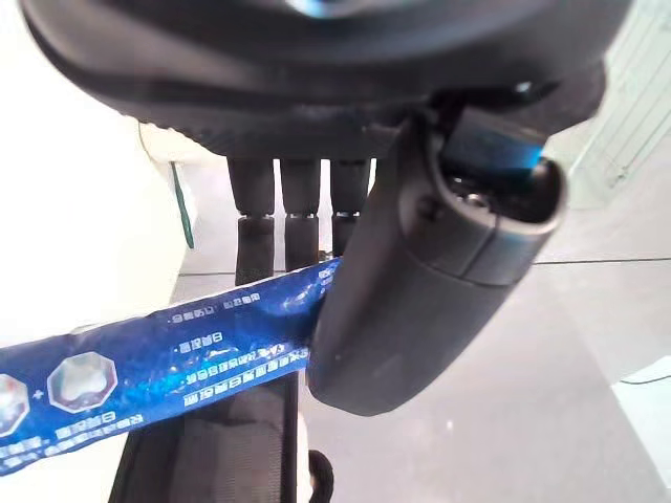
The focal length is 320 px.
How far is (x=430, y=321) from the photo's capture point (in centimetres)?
6.2

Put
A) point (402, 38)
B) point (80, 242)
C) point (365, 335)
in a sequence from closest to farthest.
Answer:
point (402, 38), point (365, 335), point (80, 242)

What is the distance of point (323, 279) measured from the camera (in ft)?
0.385

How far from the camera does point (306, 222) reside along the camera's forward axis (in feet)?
0.527

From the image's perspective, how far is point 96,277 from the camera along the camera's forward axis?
38.1cm

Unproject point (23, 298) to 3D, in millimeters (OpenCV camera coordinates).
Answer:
(-304, 35, 303)

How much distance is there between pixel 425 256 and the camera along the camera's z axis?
53mm

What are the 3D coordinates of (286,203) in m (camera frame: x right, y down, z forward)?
(-0.025, -0.029, 0.159)

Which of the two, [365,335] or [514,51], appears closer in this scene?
[514,51]

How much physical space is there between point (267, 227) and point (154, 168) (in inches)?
15.55

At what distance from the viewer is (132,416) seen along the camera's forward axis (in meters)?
0.089

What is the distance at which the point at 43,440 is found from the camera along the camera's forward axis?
3.22 inches

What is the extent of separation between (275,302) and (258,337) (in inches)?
0.50

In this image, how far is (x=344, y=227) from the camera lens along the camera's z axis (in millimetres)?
135

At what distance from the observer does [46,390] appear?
8.1 cm

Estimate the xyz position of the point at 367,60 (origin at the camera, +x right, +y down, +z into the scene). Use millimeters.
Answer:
(4, -27, 43)

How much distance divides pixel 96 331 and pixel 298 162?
0.097 meters

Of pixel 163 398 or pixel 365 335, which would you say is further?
pixel 163 398

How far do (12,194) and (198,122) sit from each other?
413 mm

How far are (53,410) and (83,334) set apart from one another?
0.020 meters

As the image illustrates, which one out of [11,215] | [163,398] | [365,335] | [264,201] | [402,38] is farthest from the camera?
[11,215]

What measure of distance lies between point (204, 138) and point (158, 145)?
44.2 cm

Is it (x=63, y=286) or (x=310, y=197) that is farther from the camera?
(x=63, y=286)
